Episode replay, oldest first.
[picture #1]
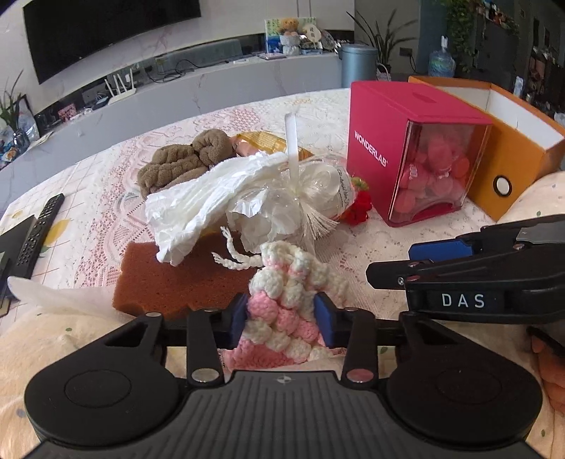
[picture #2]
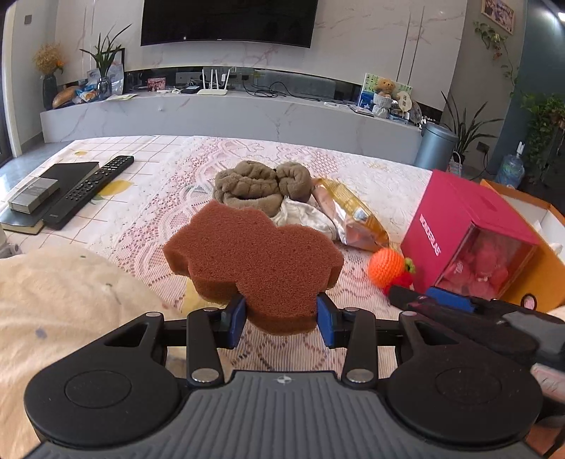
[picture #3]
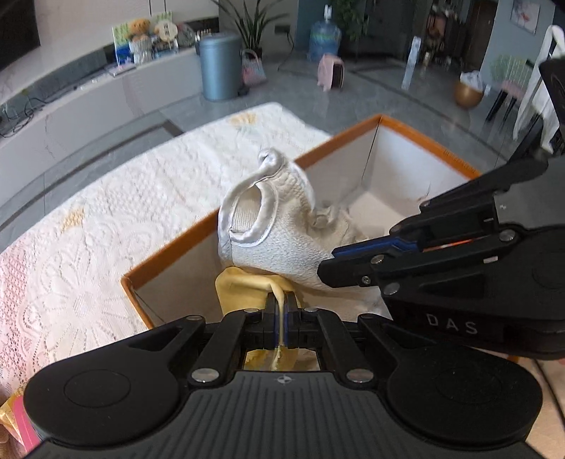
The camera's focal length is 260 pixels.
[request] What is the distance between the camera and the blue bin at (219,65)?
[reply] Around 1179 millimeters.
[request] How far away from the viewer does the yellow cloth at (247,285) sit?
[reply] Around 146 millimeters.
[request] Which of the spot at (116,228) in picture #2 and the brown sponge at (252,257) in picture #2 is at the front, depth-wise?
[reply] The brown sponge at (252,257) in picture #2.
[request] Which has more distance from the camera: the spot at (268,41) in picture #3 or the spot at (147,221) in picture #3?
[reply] The spot at (268,41) in picture #3.
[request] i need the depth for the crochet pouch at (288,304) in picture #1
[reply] Around 137 millimeters.
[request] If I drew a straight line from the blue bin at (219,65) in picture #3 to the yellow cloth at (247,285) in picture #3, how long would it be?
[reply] Around 1447 millimeters.
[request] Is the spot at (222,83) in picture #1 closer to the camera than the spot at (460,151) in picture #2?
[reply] Yes.
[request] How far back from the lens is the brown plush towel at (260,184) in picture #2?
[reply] Around 312 millimeters.
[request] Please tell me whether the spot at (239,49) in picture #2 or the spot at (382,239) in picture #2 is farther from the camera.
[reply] The spot at (239,49) in picture #2.
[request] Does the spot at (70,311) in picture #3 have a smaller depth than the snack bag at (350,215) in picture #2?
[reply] Yes.
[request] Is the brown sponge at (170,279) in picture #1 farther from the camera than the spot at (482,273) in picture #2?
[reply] No.
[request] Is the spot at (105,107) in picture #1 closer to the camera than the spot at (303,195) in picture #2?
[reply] No.
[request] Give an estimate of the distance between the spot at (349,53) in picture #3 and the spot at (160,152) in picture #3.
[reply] Around 2474 millimeters.
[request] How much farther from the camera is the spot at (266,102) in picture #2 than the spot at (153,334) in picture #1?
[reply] 1402 millimeters.
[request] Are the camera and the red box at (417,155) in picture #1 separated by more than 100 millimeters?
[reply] Yes.
